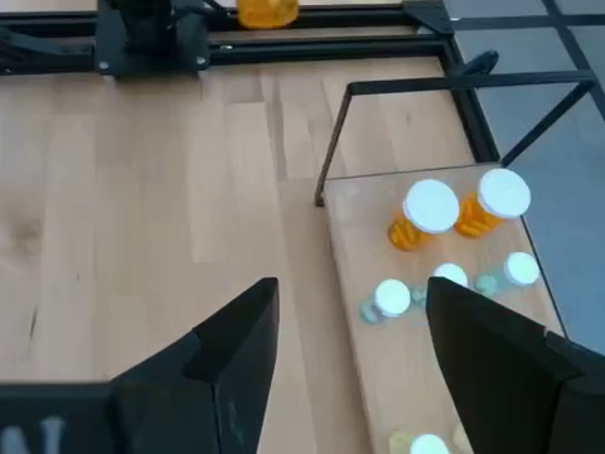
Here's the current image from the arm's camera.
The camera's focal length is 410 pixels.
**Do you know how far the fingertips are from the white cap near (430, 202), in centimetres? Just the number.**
24.3

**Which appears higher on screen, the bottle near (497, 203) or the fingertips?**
the bottle near (497, 203)

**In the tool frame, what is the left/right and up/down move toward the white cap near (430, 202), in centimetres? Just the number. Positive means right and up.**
(+8.9, -4.6)

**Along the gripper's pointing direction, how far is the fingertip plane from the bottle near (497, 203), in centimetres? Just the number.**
22.9

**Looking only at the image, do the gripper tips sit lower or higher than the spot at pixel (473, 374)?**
higher

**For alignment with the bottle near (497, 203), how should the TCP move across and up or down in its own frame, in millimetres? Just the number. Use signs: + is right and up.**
(+149, -49)

